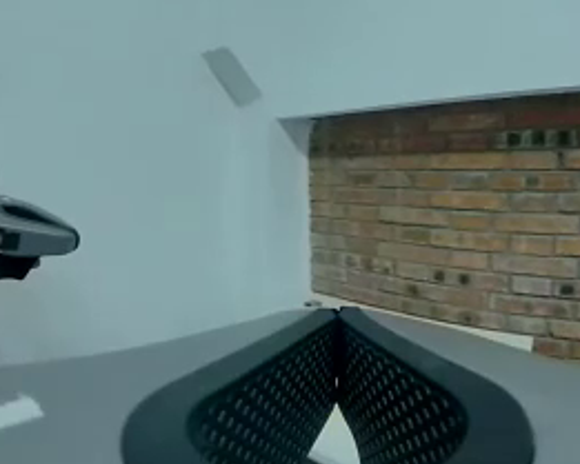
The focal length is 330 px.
### Measure how far the spot at [374, 21] and the spot at [247, 278] are from each other.
a) 4337 millimetres
b) 960 millimetres
c) 2041 millimetres
d) 9217 millimetres
b

### Which is closer to the camera if you compare the spot at [374, 21] and the spot at [250, 103]?
a) the spot at [374, 21]
b) the spot at [250, 103]
a

### If I drew a straight line from the spot at [245, 27] to the spot at [172, 256], how long would it be?
a) 786 millimetres
b) 495 millimetres
a

### In this picture, how far from the camera is the spot at [383, 36]?
a) 118 millimetres
b) 424 millimetres
c) 804 millimetres
d) 224 millimetres
c

